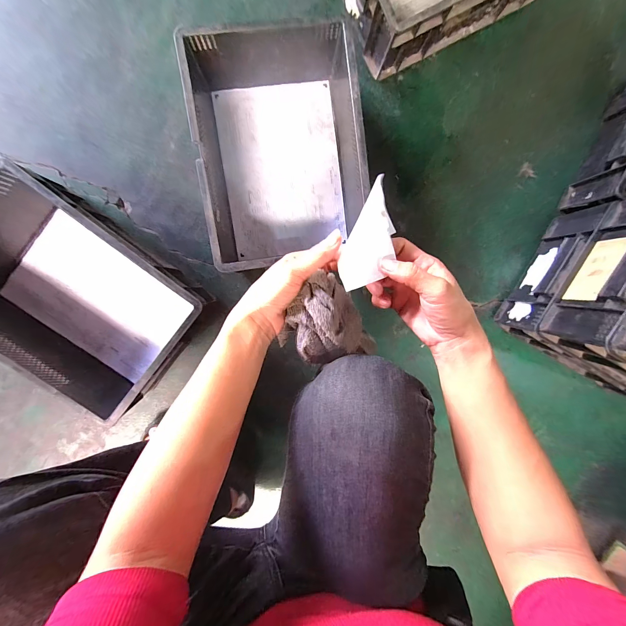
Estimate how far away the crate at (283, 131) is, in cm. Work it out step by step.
Edge pixels: (231, 26), (271, 264)
Physical span: about 40.2 cm
Apparent span = sqrt((271 - 231)^2 + (264 - 26)^2) = 241 px
Focal length: about 290 px
Depth = focal length * physical span / apparent span = 290 * 40.2 / 241 = 48.4 cm
